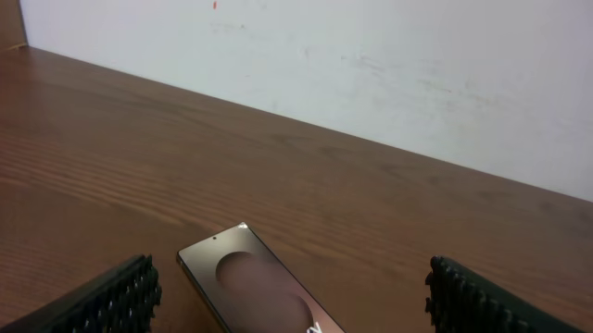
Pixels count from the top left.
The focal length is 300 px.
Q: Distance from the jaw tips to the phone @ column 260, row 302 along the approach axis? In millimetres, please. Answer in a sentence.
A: It's 105 millimeters.
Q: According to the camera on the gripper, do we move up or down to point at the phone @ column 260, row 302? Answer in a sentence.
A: The gripper should go down.
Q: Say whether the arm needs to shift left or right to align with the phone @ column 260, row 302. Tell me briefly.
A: The phone @ column 260, row 302? left.
